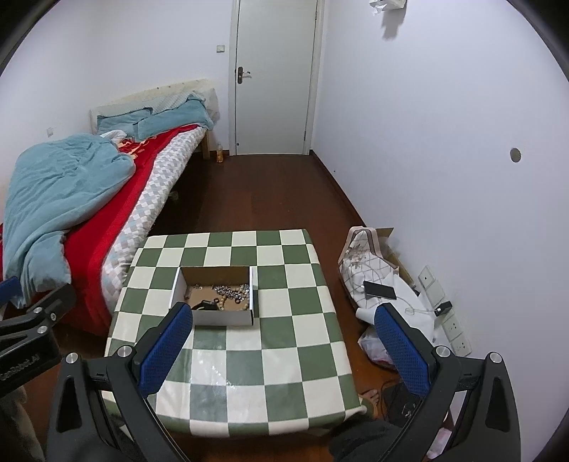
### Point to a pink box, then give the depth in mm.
no pink box in this image

